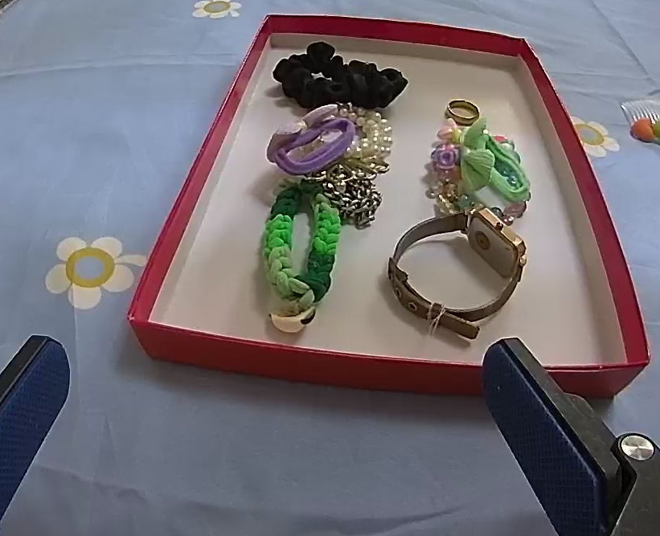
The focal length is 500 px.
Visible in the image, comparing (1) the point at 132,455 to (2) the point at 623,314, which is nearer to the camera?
(1) the point at 132,455

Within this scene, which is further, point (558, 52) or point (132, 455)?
point (558, 52)

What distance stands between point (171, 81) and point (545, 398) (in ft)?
1.079

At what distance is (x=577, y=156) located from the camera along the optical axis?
25.9 centimetres

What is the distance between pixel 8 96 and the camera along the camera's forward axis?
319mm

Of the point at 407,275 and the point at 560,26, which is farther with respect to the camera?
the point at 560,26

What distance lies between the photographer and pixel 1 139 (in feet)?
0.940

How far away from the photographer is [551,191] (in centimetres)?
27.1

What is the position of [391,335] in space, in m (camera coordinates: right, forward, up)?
(0.026, 0.211, -0.029)

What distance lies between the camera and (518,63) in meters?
0.351

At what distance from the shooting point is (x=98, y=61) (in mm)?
348

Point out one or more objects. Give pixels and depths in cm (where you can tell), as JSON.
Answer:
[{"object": "green braided bracelet", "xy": [300, 245]}, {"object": "red-rimmed tray", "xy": [623, 284], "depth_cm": 20.1}, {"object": "gold watch", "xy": [457, 272], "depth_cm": 23.3}, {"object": "black scrunchie", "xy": [338, 75], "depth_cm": 31.6}, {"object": "purple hair tie", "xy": [311, 141]}, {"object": "ring", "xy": [461, 111]}]

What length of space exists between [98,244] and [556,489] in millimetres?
227

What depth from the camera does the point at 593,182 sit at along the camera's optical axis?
24.0cm

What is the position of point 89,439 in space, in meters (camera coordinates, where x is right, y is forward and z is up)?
(-0.093, 0.174, -0.072)

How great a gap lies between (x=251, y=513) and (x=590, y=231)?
0.208 meters

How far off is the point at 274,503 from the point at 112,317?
0.355 ft

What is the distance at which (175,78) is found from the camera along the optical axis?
331mm
